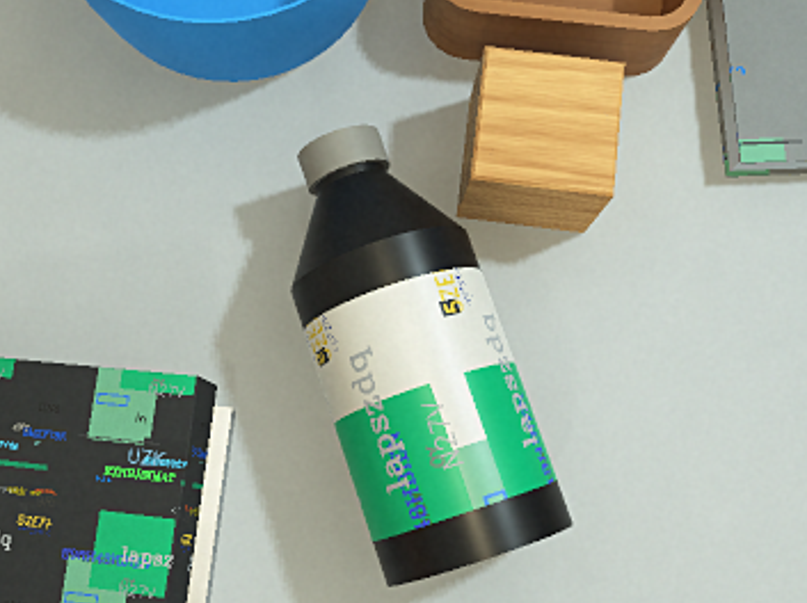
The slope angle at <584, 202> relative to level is 89 deg.
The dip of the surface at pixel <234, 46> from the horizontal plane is 85 deg.
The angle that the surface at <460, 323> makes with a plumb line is 61 deg.
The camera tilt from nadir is 12 deg.
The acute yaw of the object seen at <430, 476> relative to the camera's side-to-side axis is 71 deg.
